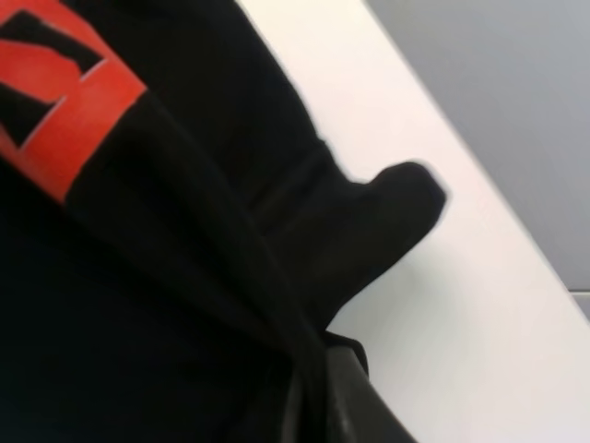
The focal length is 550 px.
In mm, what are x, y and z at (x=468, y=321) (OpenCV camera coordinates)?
(100, 55, 319)

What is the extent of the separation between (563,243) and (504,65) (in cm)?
15.0

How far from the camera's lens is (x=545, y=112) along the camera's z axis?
0.356 metres

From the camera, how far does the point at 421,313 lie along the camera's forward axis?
11.82 inches

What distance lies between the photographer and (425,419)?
0.975 feet

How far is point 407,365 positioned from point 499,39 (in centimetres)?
20.0

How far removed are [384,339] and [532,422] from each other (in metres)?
0.127

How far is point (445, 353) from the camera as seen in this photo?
12.11 inches

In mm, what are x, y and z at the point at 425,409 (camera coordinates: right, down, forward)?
(70, 98, 298)

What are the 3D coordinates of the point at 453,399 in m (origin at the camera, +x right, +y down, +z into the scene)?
(0.088, 0.096, 0.308)

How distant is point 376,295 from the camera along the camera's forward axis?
0.284 m

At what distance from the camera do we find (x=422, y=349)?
0.982ft

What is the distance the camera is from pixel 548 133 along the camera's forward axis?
36.3cm

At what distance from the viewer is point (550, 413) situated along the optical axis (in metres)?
0.350

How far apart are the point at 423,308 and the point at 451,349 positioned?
0.031 meters

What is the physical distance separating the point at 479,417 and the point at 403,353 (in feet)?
0.225

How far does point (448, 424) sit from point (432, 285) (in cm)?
7.5

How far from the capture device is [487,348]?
1.067 feet
